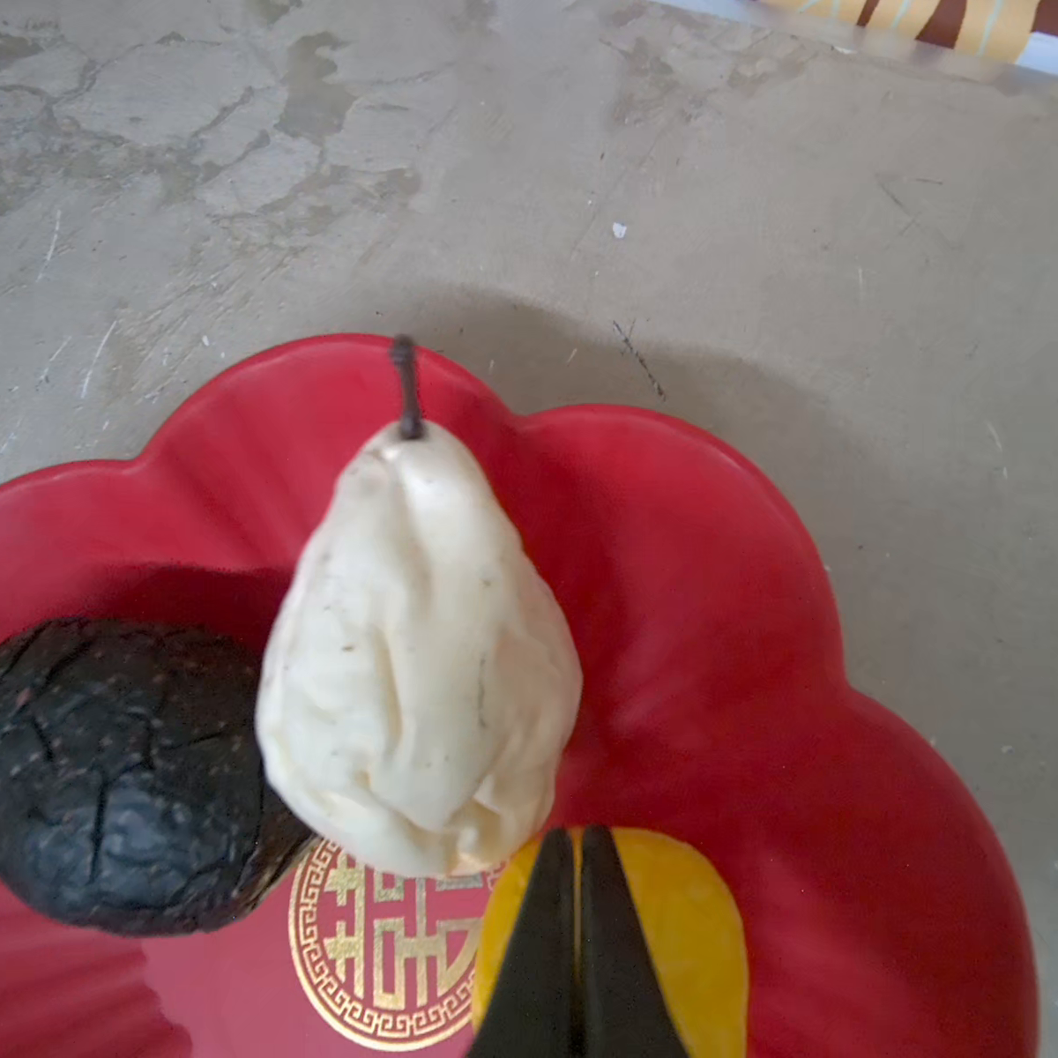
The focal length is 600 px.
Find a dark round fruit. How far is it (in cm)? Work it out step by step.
Location: (91, 751)
Opposite edges: (63, 619), (163, 935)
Apparent size = sqrt((163 - 63)^2 + (935 - 619)^2) = 331 px
Actual size ≈ 6.6 cm
Depth = focal length * actual size / apparent size = 600 * 6.6 / 331 = 12.0 cm
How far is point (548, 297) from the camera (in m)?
0.20
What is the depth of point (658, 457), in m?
0.14
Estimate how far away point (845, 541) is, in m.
0.18
